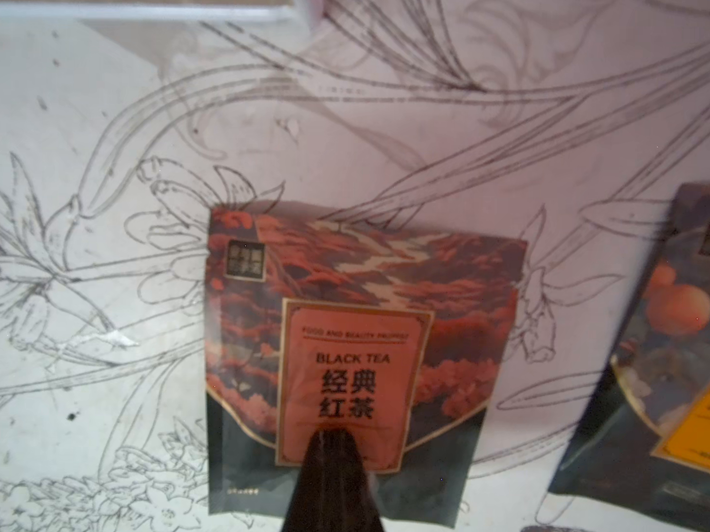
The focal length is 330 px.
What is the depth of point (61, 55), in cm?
7.3
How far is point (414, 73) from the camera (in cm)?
7.2
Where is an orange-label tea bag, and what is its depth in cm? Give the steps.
Location: (353, 350)
Edges: (279, 381), (413, 392)
Size in the image = sqrt((413 - 279)^2 + (392 - 381)^2) = 134 px
Actual size: about 3.7 cm
Depth = focal length * actual size / size in the image = 330 * 3.7 / 134 = 9.1 cm
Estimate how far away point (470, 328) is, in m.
0.087
